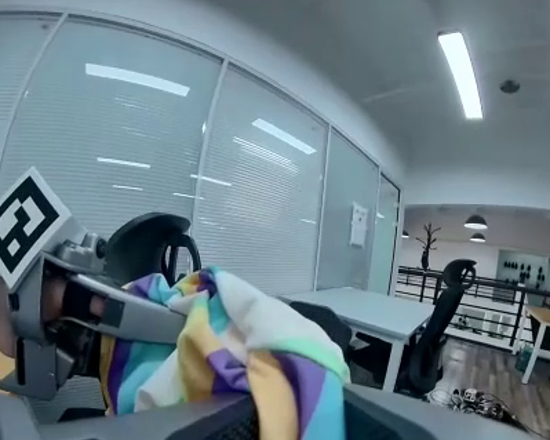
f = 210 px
1. farther from camera: the surface at (x=306, y=202) or the surface at (x=342, y=236)?
The more distant is the surface at (x=342, y=236).
2. Is the surface at (x=320, y=108) more than 3 m from where the picture was taken? (Y/N)
N.
3. Can you tell how much farther the camera is from the surface at (x=470, y=349) than from the surface at (x=195, y=116)? Use metres.
Roughly 0.41 m farther from the camera.
4. Looking at this photo, what's the depth of the surface at (x=447, y=196)? Use metres.
2.68 m or so.
5. Give an estimate of the distance between the surface at (x=263, y=286) and the surface at (x=447, y=196). Use metres.
Straight line: 3.14 m.
